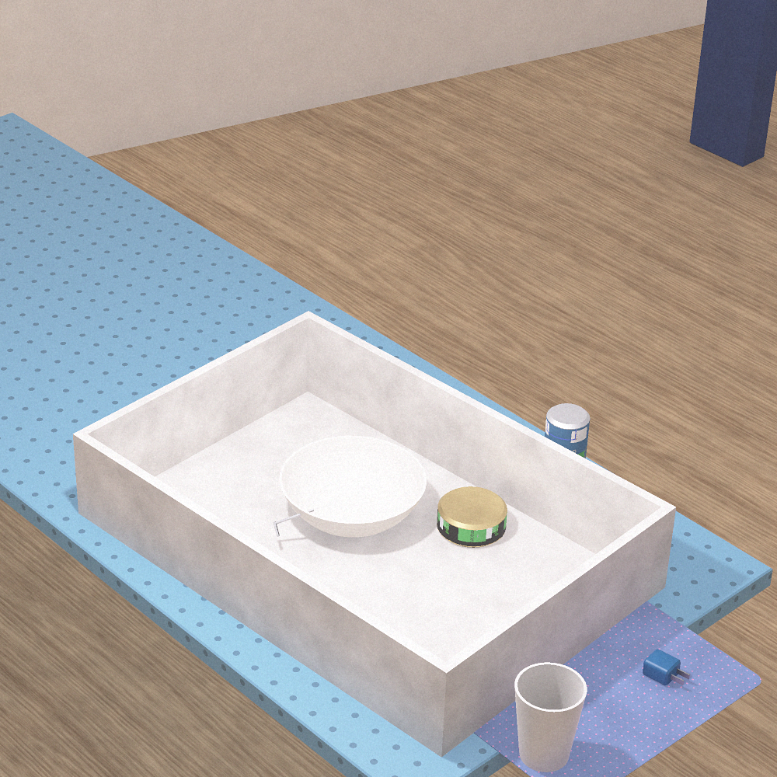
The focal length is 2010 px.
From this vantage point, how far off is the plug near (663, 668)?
224 cm
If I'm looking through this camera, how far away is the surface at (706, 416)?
376 cm
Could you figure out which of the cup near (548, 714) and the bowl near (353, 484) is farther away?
the bowl
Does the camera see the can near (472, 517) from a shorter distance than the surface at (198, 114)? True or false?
true
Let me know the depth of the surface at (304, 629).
223 cm
